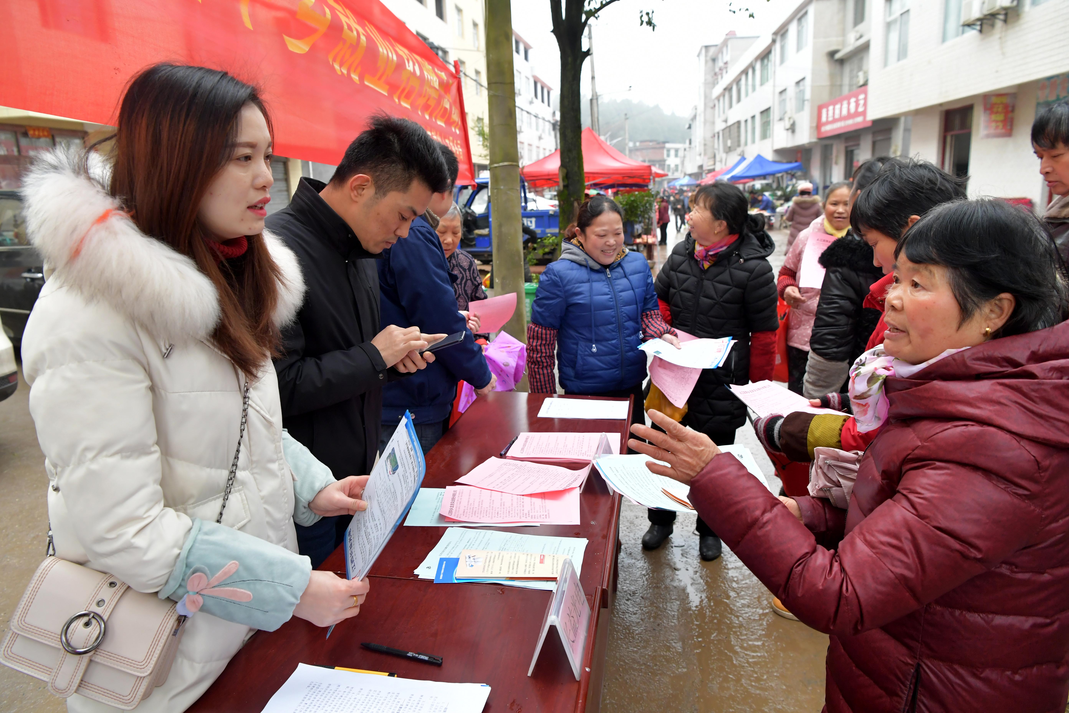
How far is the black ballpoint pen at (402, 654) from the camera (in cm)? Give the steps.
Edges: (361, 644), (442, 661)
Physical span across the view ≈ 14.9 cm
Span in the image = √((442 − 361)² + (661 − 644)²) = 83 px
Focal length ≈ 610 px
Distance from the camera = focal length × physical span / span in the image = 610 × 14.9 / 83 = 109.5 cm
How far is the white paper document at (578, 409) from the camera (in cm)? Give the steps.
Edges: (541, 407), (628, 410)
Physical span across the view ≈ 34.8 cm
Span in the image = √((628 − 541)² + (410 − 407)²) = 87 px
Distance from the camera = focal length × physical span / span in the image = 610 × 34.8 / 87 = 244.0 cm
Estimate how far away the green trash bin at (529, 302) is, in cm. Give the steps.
Edges: (535, 281), (528, 323)
Physical span across the view ≈ 38.9 cm
Span in the image = √((535 − 528)² + (323 − 281)²) = 43 px
Distance from the camera = focal length × physical span / span in the image = 610 × 38.9 / 43 = 551.8 cm
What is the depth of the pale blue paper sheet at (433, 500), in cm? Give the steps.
Edges: (403, 524), (538, 524)
Physical span across the view ≈ 35.7 cm
Span in the image = 538 − 403 = 135 px
Distance from the camera = focal length × physical span / span in the image = 610 × 35.7 / 135 = 161.3 cm
